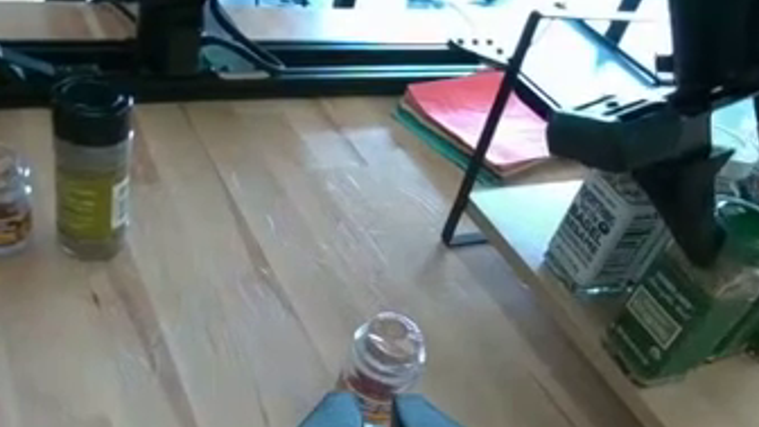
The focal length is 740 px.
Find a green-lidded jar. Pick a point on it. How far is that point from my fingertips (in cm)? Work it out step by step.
Where the fingertips would meet: pixel (380, 422), depth ≈ 10.9 cm
Green-lidded jar: pixel (690, 301), depth ≈ 38.5 cm
Forward = object depth - fingertip depth = 38.5 - 10.9 = 27.6 cm
Right of the fingertips ≈ 19.1 cm
Down from the fingertips ≈ -1.6 cm
Straight-line distance = sqrt(forward^2 + right^2 + down^2) = sqrt(27.6^2 + 19.1^2 + (-1.6)^2) = 33.6 cm
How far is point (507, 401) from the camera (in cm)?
45.5
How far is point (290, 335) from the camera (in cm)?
45.7
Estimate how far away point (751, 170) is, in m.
0.432
